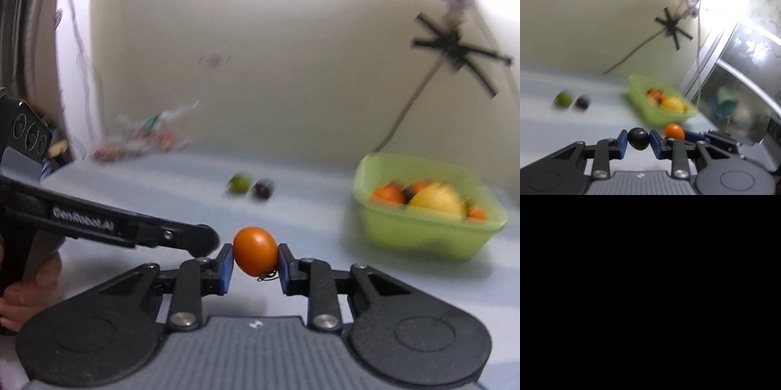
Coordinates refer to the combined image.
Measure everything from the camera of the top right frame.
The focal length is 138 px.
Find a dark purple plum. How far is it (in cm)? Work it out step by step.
Pixel: (638, 138)
Edge pixels: (638, 127), (638, 150)
Size in pixels = 150 − 127 = 23 px
Real size ≈ 2.6 cm
Distance = focal length × real size ÷ size in pixels = 138 × 2.6 ÷ 23 = 15.6 cm
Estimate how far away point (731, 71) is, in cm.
54.4
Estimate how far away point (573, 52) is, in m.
0.359
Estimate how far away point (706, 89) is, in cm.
65.9
